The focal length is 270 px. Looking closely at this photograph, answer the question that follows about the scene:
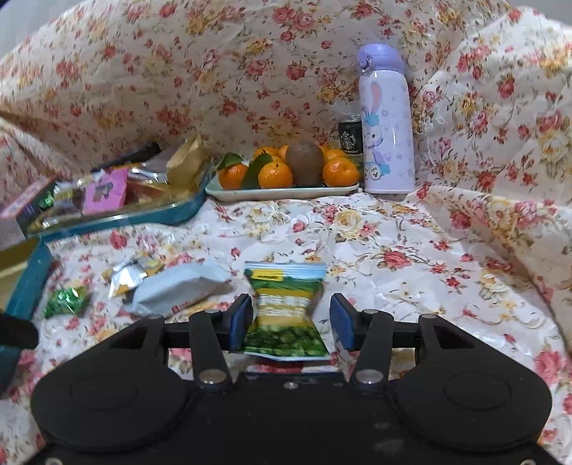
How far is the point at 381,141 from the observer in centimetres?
28.0

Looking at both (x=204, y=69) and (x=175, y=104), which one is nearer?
(x=204, y=69)

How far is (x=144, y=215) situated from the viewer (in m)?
0.260

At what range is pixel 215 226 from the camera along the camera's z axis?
0.262 meters

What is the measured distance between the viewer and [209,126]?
0.387 metres

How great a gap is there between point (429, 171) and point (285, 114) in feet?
0.735

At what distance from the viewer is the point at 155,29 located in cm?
25.9

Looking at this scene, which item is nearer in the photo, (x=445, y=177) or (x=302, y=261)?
(x=302, y=261)

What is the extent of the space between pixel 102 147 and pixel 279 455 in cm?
54.1

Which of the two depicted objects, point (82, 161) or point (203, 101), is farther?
point (82, 161)

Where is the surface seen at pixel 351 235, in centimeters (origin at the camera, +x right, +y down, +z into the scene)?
(5.2, 0.0, 23.6)

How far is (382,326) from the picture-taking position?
3.26 inches

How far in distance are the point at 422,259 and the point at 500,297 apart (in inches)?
2.95

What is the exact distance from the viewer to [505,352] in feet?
0.355

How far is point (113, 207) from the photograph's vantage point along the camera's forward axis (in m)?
0.266

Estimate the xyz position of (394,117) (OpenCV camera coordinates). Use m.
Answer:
(0.117, -0.135, 0.270)

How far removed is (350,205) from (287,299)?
165 mm

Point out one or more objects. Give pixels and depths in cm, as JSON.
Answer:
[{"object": "purple bottle", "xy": [385, 122], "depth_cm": 27.3}, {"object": "green garlic-pea packet", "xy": [288, 312], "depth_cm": 13.2}, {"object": "dark can", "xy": [350, 137], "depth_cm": 34.2}]
